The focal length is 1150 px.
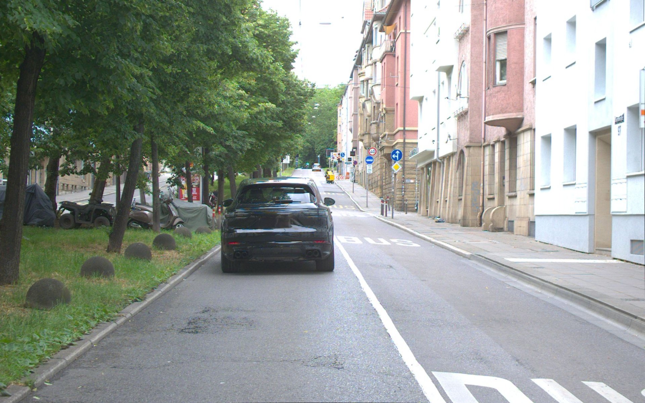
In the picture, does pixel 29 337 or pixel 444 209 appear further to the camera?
pixel 444 209

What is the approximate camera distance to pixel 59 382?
884cm

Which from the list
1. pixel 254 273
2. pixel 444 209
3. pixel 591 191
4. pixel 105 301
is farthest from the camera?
pixel 444 209

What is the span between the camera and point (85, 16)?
15.1 meters

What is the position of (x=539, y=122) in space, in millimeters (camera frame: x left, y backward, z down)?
(-6814, -35872, -2331)

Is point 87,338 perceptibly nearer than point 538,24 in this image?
Yes

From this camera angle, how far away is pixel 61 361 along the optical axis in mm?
9475

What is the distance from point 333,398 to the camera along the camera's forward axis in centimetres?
835

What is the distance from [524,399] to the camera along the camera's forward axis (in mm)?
8628

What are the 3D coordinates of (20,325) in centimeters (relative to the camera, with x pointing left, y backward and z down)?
(285, -1093, 121)

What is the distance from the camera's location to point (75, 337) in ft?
34.7

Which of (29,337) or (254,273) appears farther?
(254,273)

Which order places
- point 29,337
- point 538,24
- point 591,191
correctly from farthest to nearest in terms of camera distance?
point 538,24
point 591,191
point 29,337

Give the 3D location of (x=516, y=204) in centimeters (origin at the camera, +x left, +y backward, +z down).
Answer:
(-669, -3933, 25)

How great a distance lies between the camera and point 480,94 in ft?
146

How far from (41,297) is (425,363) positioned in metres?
5.92

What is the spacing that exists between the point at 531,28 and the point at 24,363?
3028 cm

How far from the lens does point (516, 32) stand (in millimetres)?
37307

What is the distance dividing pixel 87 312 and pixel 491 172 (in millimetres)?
33600

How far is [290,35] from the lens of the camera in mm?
45375

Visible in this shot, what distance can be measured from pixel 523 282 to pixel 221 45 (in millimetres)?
7360

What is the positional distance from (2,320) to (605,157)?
18384 mm

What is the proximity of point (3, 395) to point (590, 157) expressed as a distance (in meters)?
21.4
